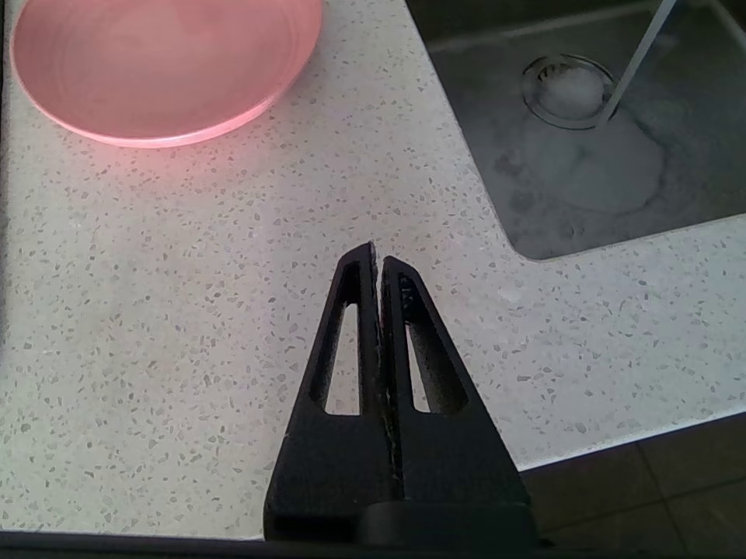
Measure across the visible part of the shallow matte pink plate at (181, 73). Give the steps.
Actual size ≈ 17.4 cm
Edge pixels: (17, 73), (298, 73)
Size in the image = 298 − 17 = 281 px
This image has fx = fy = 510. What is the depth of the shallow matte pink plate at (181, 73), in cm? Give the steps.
Distance = focal length × actual size / size in the image = 510 × 17.4 / 281 = 31.6 cm
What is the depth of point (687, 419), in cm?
24.6
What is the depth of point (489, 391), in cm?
25.4
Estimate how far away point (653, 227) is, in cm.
28.4
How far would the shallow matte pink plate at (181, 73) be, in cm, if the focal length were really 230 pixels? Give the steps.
Distance = focal length × actual size / size in the image = 230 × 17.4 / 281 = 14.2 cm
